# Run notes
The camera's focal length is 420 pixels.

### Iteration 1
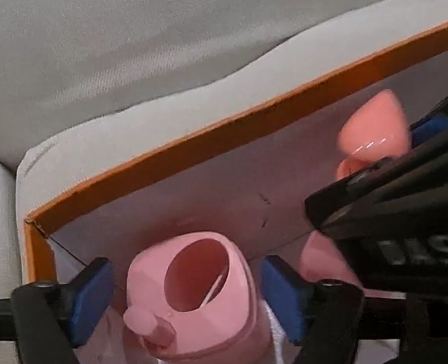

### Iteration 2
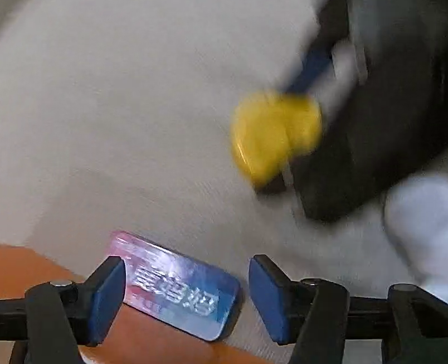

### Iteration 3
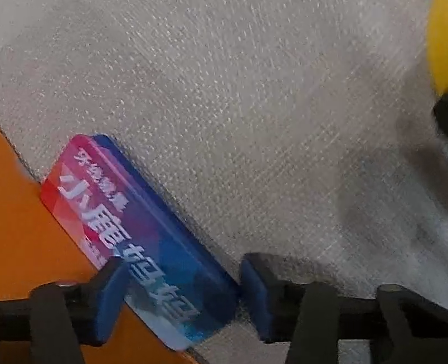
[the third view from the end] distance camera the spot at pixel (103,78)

Around 36.4 centimetres.

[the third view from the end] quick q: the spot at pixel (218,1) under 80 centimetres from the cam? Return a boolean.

True

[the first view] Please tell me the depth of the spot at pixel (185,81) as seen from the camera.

Approximately 38.2 centimetres.

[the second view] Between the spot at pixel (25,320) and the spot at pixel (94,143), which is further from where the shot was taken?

I think the spot at pixel (94,143).

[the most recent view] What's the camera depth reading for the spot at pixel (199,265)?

I'd say 14.4 centimetres.

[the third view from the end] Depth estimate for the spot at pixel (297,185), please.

Approximately 18.3 centimetres.

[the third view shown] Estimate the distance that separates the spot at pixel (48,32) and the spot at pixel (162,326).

Around 12.9 centimetres, point to point.

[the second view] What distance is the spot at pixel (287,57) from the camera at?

Roughly 26.9 centimetres.

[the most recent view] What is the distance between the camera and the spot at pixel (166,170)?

15.2 centimetres or so.

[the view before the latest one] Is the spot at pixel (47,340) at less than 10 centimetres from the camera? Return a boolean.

True

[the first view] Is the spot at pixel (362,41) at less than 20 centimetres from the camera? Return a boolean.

False

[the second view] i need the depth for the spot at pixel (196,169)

It's 26.9 centimetres away.

